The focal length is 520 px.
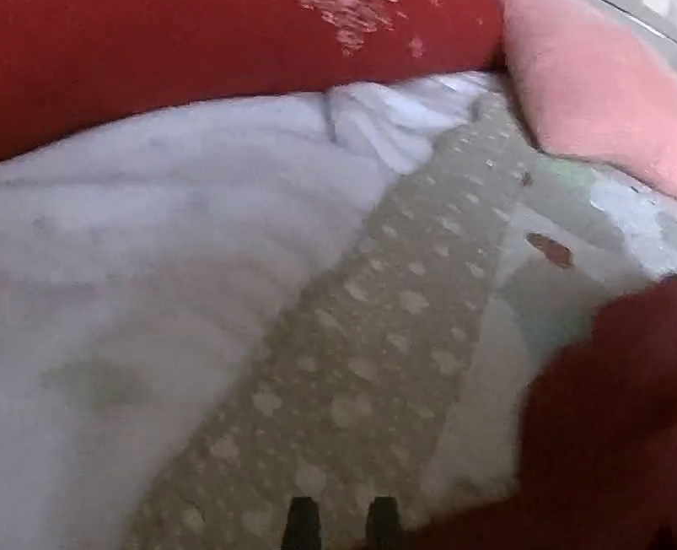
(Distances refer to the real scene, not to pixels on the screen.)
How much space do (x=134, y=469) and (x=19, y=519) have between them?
0.049m

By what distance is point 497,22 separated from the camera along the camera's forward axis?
26.93 inches

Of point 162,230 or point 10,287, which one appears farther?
point 162,230

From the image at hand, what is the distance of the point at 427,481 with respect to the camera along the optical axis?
20.5cm

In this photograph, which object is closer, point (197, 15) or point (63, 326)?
point (63, 326)

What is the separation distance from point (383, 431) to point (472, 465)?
0.147 feet

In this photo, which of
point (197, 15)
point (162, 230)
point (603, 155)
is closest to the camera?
point (162, 230)

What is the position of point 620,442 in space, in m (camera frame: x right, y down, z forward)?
(0.138, 0.076, 0.215)

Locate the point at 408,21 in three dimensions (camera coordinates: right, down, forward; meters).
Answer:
(0.075, -0.287, 0.529)

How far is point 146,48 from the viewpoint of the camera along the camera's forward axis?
1.043ft

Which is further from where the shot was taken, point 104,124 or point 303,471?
point 104,124

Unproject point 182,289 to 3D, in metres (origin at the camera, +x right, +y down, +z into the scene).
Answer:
(-0.077, 0.006, 0.249)

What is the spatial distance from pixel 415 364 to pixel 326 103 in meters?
0.287

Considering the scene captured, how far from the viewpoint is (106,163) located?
0.313 metres

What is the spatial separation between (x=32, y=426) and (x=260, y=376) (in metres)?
0.101

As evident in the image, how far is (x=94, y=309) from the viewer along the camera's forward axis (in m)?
0.224

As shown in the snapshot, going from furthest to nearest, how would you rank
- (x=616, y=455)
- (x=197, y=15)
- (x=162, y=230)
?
1. (x=197, y=15)
2. (x=162, y=230)
3. (x=616, y=455)

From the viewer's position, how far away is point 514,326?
0.307 m

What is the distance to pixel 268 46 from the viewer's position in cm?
39.5

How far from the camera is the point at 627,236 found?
471 mm

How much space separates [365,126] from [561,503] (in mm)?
335

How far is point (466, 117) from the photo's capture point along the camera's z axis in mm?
569

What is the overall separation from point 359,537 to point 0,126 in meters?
0.307
